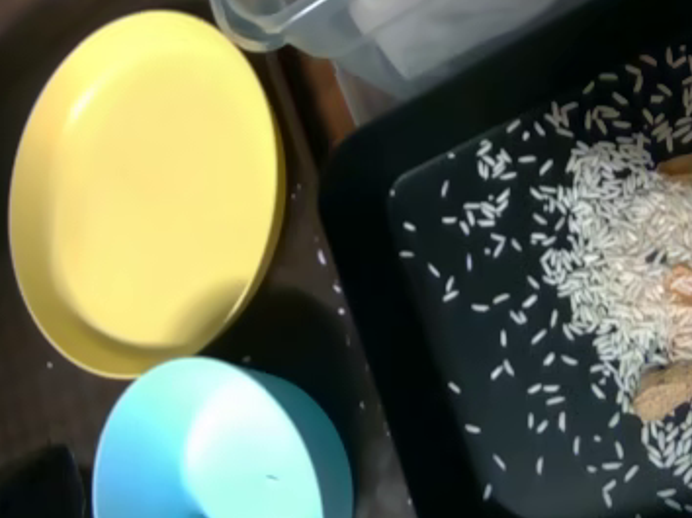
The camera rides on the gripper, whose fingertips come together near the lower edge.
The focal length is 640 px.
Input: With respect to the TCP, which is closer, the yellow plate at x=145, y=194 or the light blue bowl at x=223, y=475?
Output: light blue bowl
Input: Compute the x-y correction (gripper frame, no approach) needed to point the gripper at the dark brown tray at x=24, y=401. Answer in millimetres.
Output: 214 to the left, then 154 down
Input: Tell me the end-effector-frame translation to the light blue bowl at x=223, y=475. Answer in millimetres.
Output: 77 to the left, then 141 down, then 158 forward
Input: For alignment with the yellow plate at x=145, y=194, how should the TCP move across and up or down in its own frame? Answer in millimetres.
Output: 127 to the left, then 31 down
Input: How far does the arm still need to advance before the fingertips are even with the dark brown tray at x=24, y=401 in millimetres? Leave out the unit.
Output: 232
